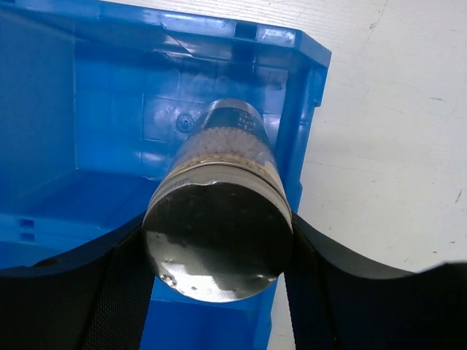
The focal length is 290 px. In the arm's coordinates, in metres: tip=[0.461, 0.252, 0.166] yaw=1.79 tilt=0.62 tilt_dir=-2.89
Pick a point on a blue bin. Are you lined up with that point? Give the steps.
Blue bin: pixel (107, 83)
Where the gripper would land if it went straight down: (221, 211)
Gap right in the image: about -0.119 m
Gap up in the image: about 0.073 m
Image right, in the arm's axes = (cos(yaw), sin(yaw)) = (cos(1.79), sin(1.79)) = (-0.217, 0.976)
Image up, in the arm's axes = (-sin(yaw), cos(yaw)) = (-0.976, -0.217)
Move = gap right * image right + gap up * image up = -0.119 * (-0.217, 0.976) + 0.073 * (-0.976, -0.217) = (-0.045, -0.132) m
New position = tip + move = (0.461, 0.252) + (-0.045, -0.132) = (0.416, 0.120) m
Distance to move = sqrt((-0.045)^2 + (-0.132)^2) = 0.139 m
Lined up (within 0.02 m)? 0.139 >= 0.02, so no
